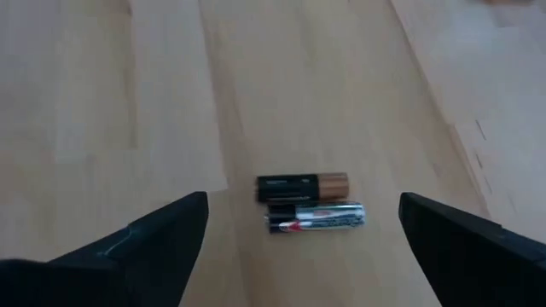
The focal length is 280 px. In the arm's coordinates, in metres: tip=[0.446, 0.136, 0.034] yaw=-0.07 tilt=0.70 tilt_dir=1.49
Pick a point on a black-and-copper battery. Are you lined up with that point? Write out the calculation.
Black-and-copper battery: at (302, 187)
Going straight down, the gripper lands at: (295, 213)
Offset right in the image ~ 0.004 m
Offset up in the image ~ 0.013 m
Image right, in the arm's axes = (cos(yaw), sin(yaw)) = (cos(-0.07), sin(-0.07)) = (0.998, -0.070)
Image up, in the arm's axes = (-sin(yaw), cos(yaw)) = (0.070, 0.998)
Move = offset right * image right + offset up * image up = 0.004 * (0.998, -0.070) + 0.013 * (0.070, 0.998) = (0.005, 0.013) m
Target = tip + move = (0.446, 0.136) + (0.005, 0.013) = (0.451, 0.149) m
Distance to move = sqrt(0.005**2 + 0.013**2) = 0.014 m
Lined up (within 0.02 m)? 0.014 < 0.02, so yes
